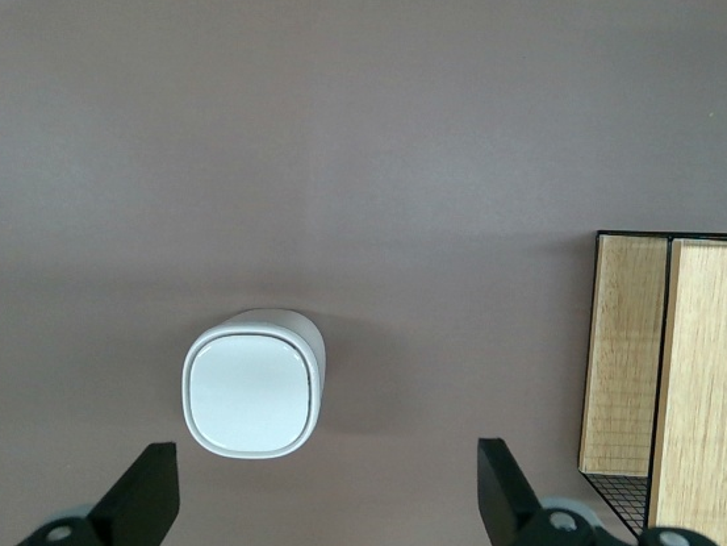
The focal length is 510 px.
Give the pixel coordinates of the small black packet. I'd need a view that shows the small black packet, and this one doesn't.
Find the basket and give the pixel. column 675, row 394
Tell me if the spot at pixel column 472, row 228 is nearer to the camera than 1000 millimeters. yes
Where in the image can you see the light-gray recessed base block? I can't find the light-gray recessed base block in this picture.
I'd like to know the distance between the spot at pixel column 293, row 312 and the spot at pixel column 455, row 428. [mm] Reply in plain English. The direct distance between the spot at pixel column 293, row 312 and the spot at pixel column 455, row 428 works out to 247 millimeters.
